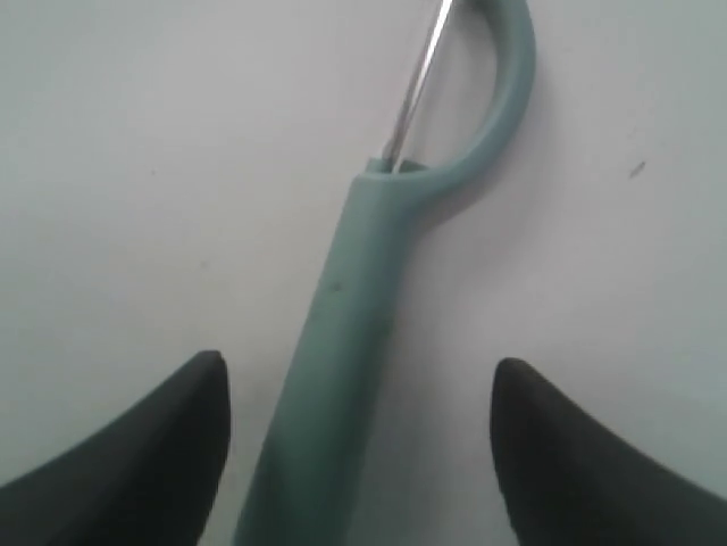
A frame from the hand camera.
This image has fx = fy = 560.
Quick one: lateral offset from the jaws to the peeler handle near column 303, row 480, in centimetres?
1.2 centimetres left

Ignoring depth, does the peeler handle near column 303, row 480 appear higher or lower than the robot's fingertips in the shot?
lower

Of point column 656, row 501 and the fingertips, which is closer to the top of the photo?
the fingertips

